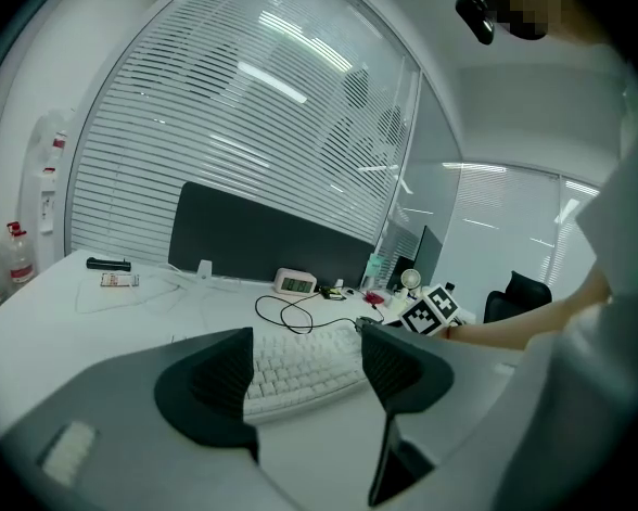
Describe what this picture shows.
A gripper reaches over a white desk with a keyboard, a dark monitor and various small items, in an office with glass walls and blinds.
In terms of distance from the camera, by what margin does the spot at pixel column 456, row 232 exceed the spot at pixel column 166, row 183? (Unit: inches)
About 48.4 inches
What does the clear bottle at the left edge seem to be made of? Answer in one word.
Plastic
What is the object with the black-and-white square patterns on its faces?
It is a cube-shaped marker with black-and-white coded patterns on it.
If I'm looking through this camera, how far away is the keyboard near column 292, row 366? (Unit: inches)
About 9.3 inches
